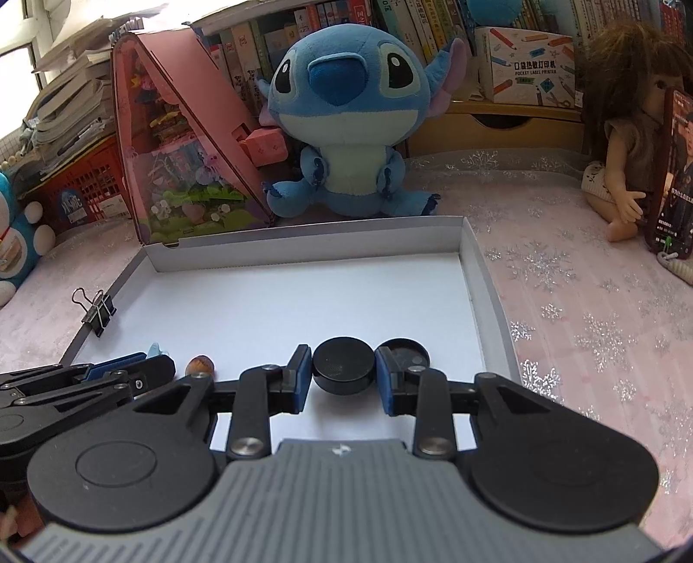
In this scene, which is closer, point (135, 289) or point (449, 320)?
point (449, 320)

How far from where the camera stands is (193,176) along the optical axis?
0.301 meters

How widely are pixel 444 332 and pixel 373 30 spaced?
25.1 centimetres

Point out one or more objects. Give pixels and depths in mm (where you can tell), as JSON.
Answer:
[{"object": "pink snowflake cloth", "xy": [585, 303], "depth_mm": 184}, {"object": "acorn", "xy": [200, 364], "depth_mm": 181}, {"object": "black round puck", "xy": [343, 364], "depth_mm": 142}, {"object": "doll", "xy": [628, 143]}]

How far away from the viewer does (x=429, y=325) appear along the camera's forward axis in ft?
0.648

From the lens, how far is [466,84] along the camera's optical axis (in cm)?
31.6

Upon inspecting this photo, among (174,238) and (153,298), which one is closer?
(153,298)

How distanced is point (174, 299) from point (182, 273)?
1.44 inches

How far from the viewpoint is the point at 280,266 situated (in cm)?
26.8

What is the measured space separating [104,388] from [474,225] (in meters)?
0.293

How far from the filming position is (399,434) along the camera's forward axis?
0.148 m

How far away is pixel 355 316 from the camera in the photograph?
0.213 metres

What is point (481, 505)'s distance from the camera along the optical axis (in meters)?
0.039

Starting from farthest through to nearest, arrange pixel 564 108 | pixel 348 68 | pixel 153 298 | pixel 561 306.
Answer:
pixel 564 108 > pixel 153 298 > pixel 348 68 > pixel 561 306

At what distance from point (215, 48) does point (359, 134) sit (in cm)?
25.5

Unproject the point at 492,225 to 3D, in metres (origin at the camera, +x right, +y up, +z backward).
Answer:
(0.135, 0.045, -0.268)

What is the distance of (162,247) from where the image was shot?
0.279m

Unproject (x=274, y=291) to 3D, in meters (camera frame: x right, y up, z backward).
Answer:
(-0.052, -0.013, -0.246)
